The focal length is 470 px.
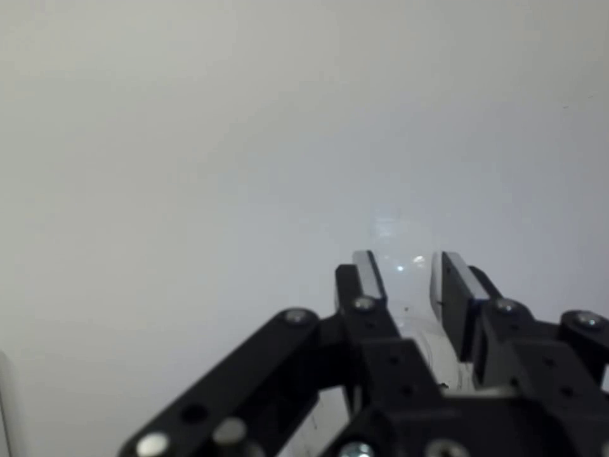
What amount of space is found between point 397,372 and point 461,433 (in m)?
0.019

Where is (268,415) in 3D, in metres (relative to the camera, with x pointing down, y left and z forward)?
(0.041, 0.008, 0.102)

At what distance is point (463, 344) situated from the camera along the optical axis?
0.141 meters

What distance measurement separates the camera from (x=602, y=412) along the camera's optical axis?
8.1cm

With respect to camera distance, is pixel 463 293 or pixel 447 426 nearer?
pixel 447 426

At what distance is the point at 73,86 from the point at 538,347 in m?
0.490

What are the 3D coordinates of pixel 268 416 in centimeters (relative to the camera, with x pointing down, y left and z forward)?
(4.1, 0.8, 10.2)

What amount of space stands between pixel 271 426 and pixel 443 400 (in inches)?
1.61

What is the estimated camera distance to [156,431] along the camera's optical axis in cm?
8.3

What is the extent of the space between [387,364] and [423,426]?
20mm

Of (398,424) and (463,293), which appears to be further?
(463,293)

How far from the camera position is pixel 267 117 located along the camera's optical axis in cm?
47.9

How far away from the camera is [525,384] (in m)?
0.094

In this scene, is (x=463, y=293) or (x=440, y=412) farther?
(x=463, y=293)

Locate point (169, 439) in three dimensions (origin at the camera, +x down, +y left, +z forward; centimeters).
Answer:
(3.6, 2.3, 8.1)

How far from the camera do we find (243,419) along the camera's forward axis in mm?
89

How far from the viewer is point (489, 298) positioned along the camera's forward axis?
13.3 cm

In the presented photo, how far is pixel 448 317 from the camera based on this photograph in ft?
0.511

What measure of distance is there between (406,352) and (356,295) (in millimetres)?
39

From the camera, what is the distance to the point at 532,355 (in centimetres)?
9.8
